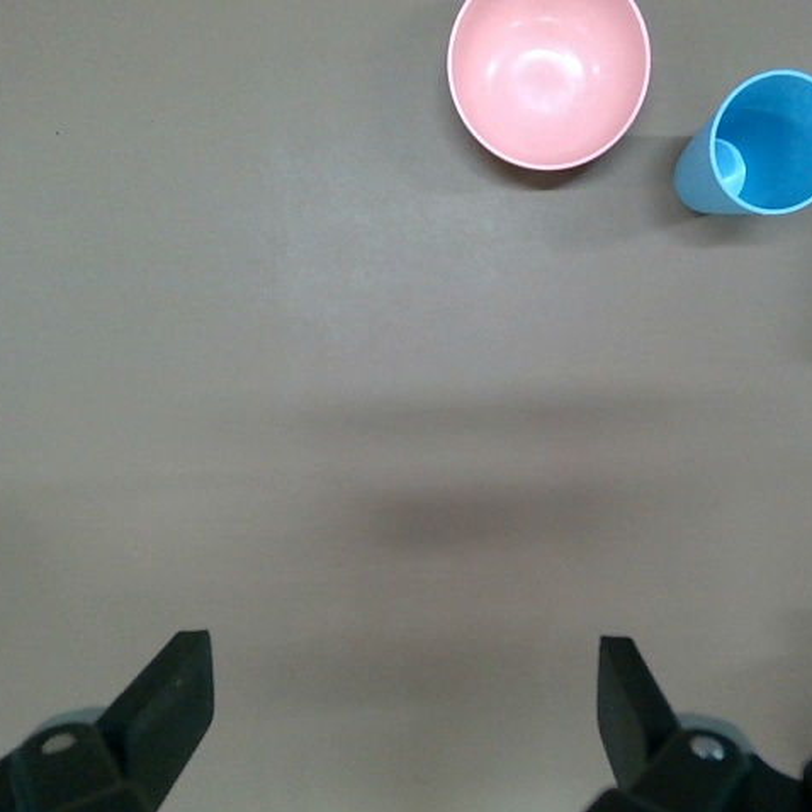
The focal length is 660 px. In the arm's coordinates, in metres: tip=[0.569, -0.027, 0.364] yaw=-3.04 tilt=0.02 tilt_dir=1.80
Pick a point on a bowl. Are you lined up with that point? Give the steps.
Bowl: at (549, 75)
Where the gripper would land: (435, 423)
Error right in the picture ≈ 0.087 m
Error up in the picture ≈ 0.255 m
Picture right, in the arm's axes = (cos(yaw), sin(yaw)) = (cos(-3.04), sin(-3.04)) = (-0.995, -0.101)
Picture up, in the arm's axes = (-sin(yaw), cos(yaw)) = (0.101, -0.995)
Move = error right · picture right + error up · picture up = 0.087 · (-0.995, -0.101) + 0.255 · (0.101, -0.995) = (-0.061, -0.263) m
New position = tip + move = (0.569, -0.027) + (-0.061, -0.263) = (0.508, -0.290) m
Length of the move = √((-0.061)² + (-0.263)²) = 0.270 m
Lined up (within 0.02 m)? 0.270 ≥ 0.02, so no
